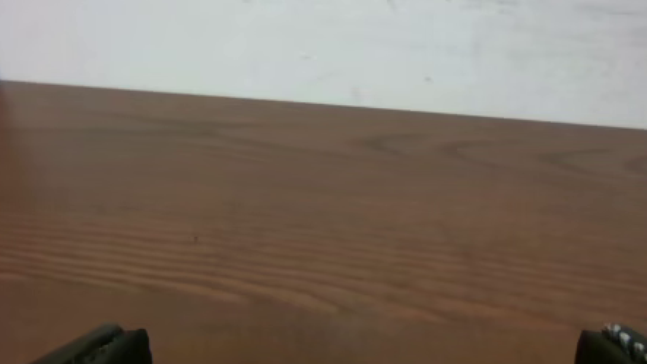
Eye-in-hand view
farther object (pixel (215, 146) | pixel (27, 328)): Pixel (215, 146).
real distance pixel (215, 146) to pixel (5, 326): 26 cm.
depth of pixel (405, 119): 59 cm.
pixel (497, 275) z distance from camera: 35 cm.
